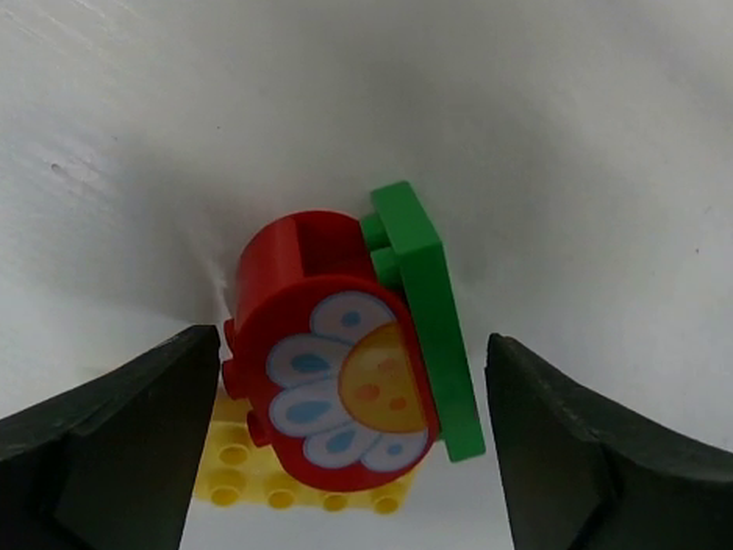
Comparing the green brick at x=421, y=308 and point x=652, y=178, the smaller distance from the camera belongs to the green brick at x=421, y=308.
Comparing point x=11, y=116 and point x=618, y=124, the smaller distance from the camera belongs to point x=11, y=116.
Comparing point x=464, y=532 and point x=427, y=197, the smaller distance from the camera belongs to point x=427, y=197.
